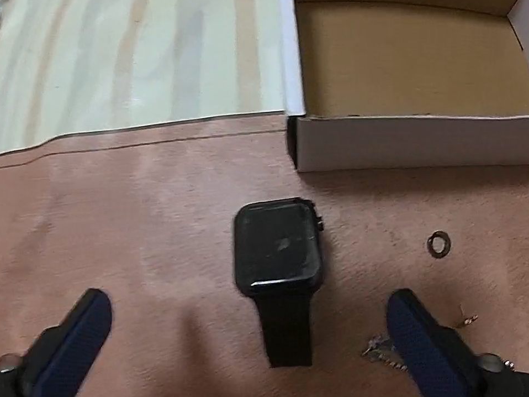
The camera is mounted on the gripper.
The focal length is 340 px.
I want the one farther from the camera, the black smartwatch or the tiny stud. tiny stud
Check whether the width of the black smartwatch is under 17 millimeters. No
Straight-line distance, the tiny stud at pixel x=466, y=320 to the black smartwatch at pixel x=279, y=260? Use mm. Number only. 117
